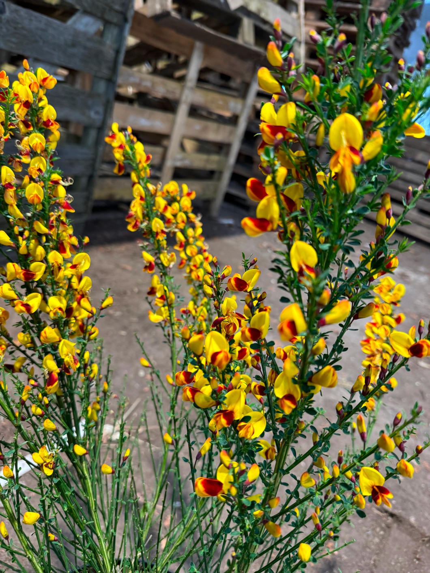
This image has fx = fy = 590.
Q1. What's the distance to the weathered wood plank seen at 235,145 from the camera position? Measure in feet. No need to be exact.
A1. 11

